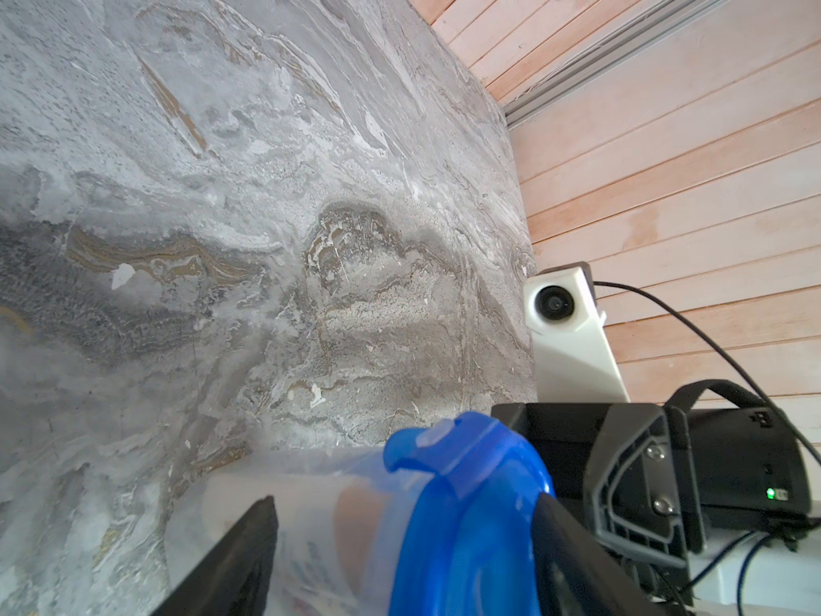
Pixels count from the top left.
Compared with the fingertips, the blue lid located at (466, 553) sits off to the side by 17 millimeters to the right.
